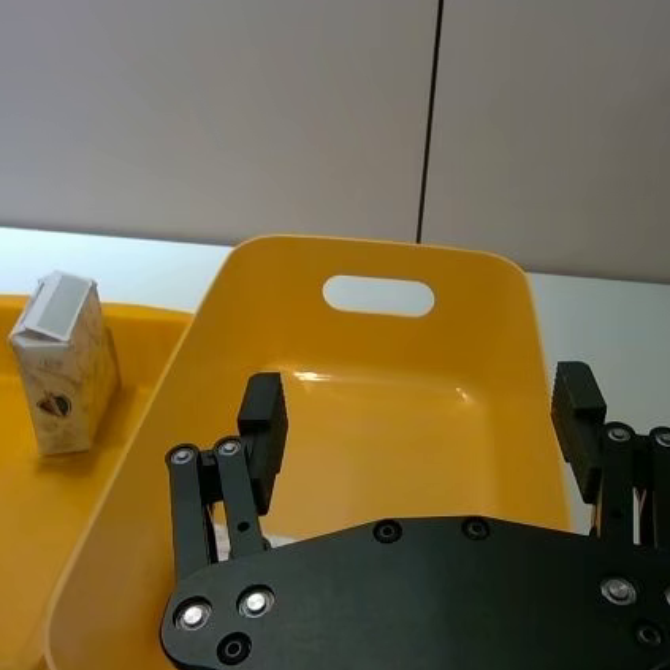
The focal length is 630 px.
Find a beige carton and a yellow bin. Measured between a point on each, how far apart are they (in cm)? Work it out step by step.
Beige carton: at (60, 338), depth ≈ 35.1 cm
Yellow bin: at (418, 412), depth ≈ 45.7 cm
Offset in the image plane ≈ 21.5 cm
Depth offset = 45.7 − 35.1 = 10.6 cm
Straight-line distance = √(offset in the image plane² + depth offset²) = √(21.5² + 10.6²) = 24.0 cm
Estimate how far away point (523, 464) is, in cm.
35.2
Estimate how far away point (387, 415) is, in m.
0.46
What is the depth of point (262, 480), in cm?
15.4
